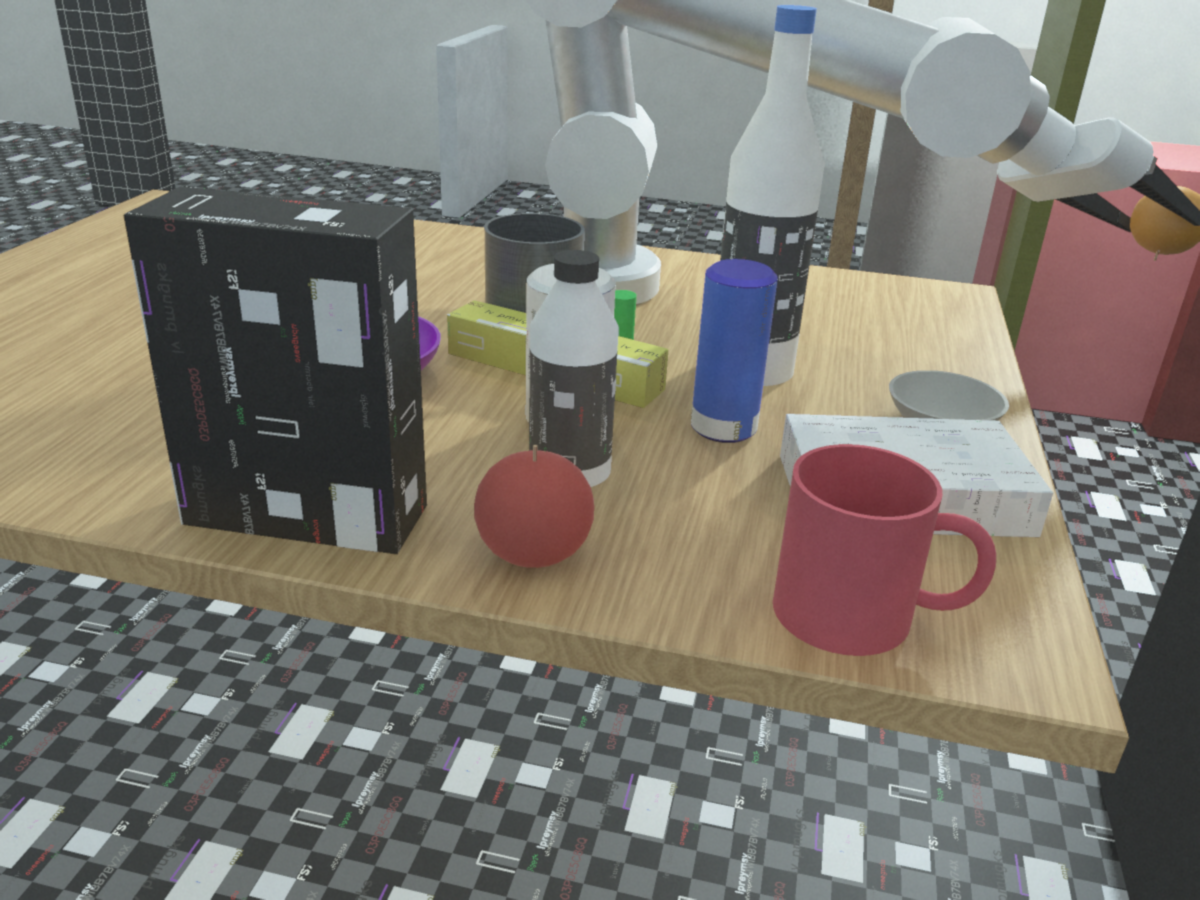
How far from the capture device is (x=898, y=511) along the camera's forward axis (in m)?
0.616

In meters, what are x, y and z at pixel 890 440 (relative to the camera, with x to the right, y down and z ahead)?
(0.209, -0.007, 0.739)

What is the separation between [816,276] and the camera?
3.779 ft

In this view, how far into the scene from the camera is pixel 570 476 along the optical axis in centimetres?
62.5

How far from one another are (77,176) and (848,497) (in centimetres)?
391.1

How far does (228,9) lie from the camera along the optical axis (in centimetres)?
397.8

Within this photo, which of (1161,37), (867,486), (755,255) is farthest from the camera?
(1161,37)

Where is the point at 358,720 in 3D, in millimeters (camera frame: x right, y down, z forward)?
(-340, 381, 1448)

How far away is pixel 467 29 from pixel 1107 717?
12.145 ft

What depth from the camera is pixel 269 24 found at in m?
3.961

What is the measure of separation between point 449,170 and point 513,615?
120.68 inches

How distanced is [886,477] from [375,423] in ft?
1.004

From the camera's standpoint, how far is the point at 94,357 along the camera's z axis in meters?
0.889

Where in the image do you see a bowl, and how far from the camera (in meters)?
(946, 396), 0.869 meters

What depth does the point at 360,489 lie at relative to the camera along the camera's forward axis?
634 millimetres

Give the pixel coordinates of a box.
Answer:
(285, 363)

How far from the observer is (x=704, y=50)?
0.925m

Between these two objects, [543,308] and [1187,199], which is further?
[1187,199]

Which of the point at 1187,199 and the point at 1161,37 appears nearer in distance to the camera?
the point at 1187,199
